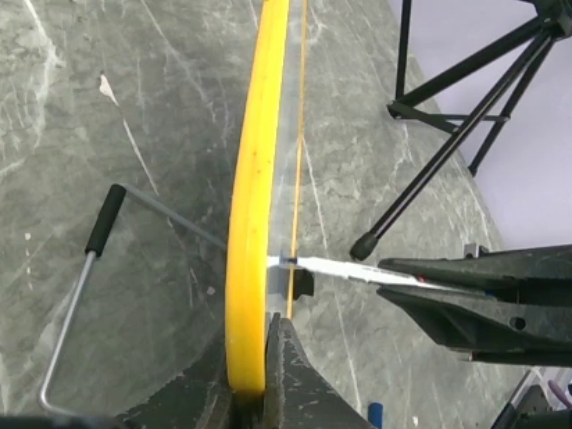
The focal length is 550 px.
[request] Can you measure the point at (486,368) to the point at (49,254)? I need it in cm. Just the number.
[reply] 52.1
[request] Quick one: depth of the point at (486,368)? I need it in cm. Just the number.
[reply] 63.3
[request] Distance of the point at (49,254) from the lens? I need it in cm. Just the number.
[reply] 30.9
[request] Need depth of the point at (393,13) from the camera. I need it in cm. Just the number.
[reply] 88.7
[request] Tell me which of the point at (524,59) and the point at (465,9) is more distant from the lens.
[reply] point at (465,9)
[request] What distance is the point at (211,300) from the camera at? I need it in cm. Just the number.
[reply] 38.2
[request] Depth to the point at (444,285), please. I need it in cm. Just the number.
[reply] 32.4
